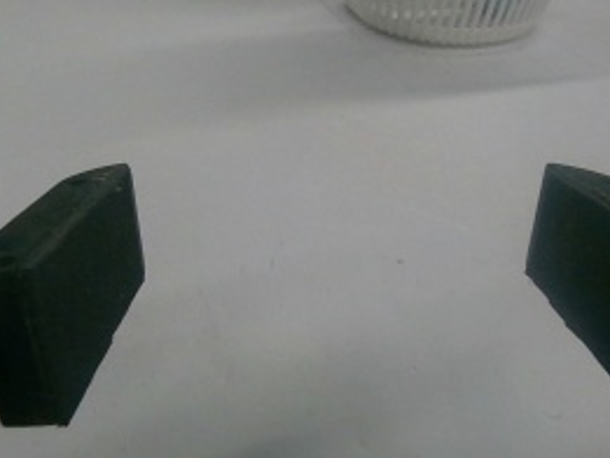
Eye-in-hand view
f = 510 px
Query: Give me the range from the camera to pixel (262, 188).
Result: 7.4 inches.
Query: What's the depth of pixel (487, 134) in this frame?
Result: 8.9 inches.
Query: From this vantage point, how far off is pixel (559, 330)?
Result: 6.0 inches.
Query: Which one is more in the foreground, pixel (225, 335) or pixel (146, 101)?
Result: Pixel (225, 335).
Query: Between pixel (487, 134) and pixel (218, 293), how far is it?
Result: 5.7 inches.
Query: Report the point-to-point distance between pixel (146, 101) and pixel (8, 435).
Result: 5.9 inches.
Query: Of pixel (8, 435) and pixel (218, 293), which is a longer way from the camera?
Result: Pixel (218, 293).
